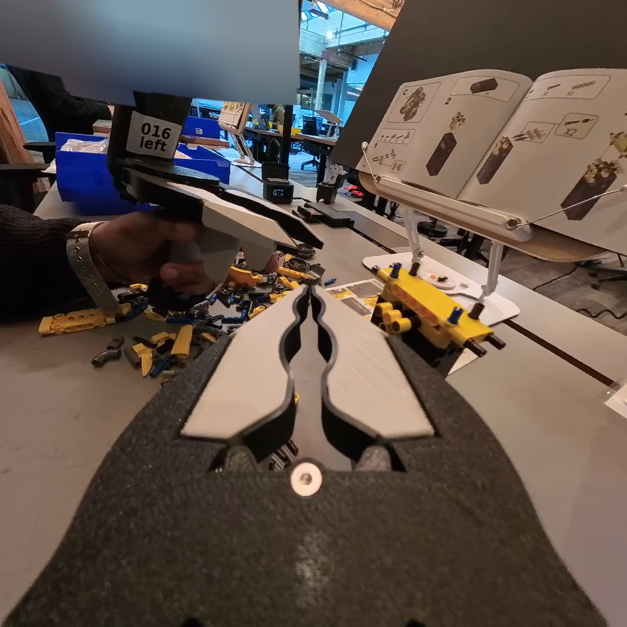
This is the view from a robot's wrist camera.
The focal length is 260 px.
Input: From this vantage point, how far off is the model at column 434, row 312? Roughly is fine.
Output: It's 6in away.
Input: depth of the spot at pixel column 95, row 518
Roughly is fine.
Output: That's 2in.
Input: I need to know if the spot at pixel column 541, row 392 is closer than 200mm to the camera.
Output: No
